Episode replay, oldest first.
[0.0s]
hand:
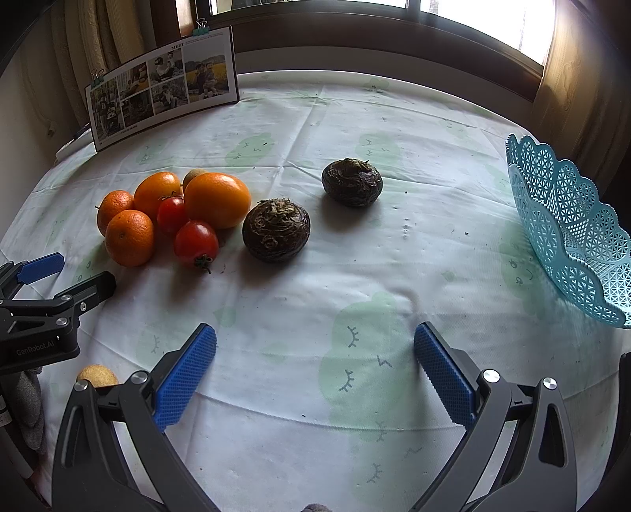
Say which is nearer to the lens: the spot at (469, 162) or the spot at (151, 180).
spot at (151, 180)
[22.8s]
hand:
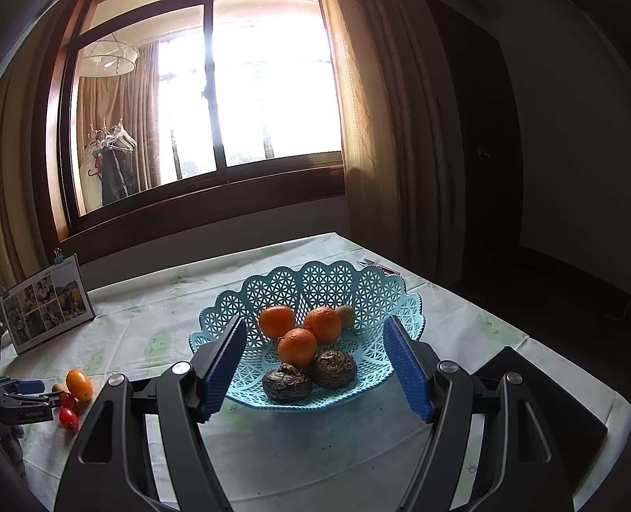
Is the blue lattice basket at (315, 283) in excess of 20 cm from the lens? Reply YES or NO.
YES
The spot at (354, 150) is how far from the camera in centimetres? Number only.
82.3
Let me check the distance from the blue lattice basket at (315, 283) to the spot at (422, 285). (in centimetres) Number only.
15.4
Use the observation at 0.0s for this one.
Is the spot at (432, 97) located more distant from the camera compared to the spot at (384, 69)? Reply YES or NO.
NO
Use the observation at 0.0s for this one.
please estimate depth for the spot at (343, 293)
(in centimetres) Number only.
12.7
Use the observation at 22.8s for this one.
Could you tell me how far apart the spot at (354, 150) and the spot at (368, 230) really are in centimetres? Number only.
30.6
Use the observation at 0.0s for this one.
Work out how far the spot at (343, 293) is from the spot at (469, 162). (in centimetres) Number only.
21.0
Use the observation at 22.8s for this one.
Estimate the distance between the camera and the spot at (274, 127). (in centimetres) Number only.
85.1
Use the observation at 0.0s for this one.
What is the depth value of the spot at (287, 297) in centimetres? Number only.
12.6
